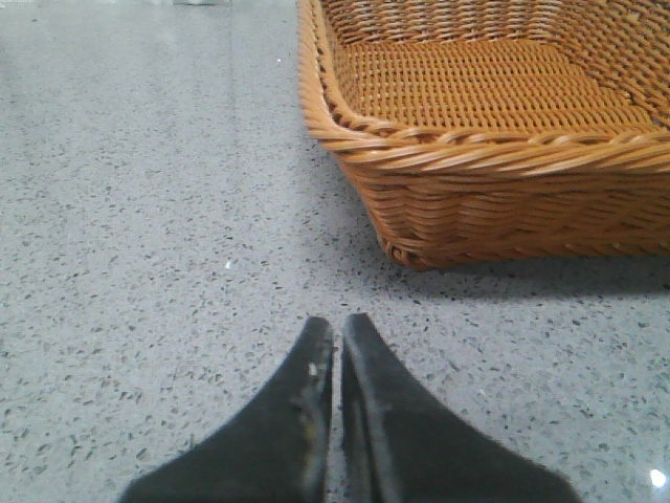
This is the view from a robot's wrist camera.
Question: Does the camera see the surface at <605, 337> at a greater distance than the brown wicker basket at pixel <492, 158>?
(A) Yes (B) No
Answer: A

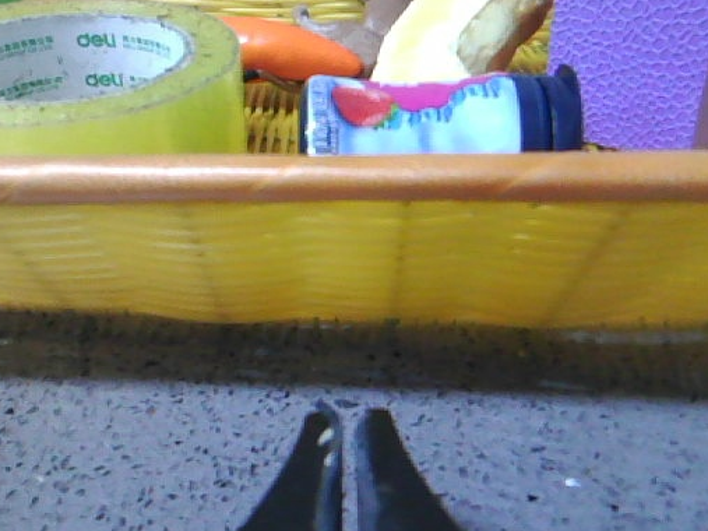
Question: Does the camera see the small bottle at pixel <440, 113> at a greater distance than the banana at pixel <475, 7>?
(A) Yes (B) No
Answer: B

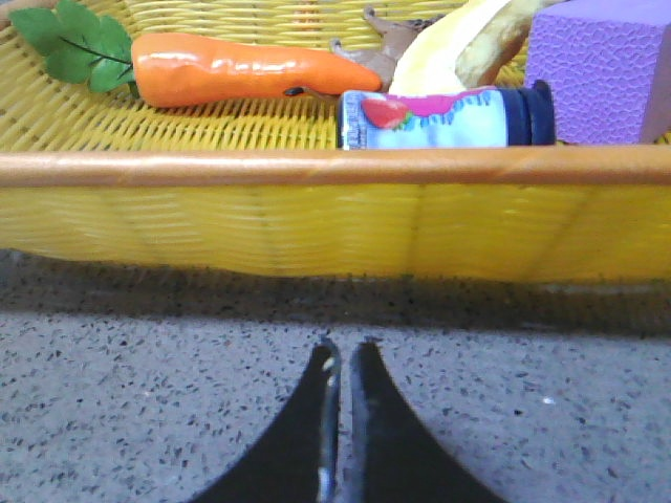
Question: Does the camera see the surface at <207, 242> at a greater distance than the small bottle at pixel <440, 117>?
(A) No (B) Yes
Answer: A

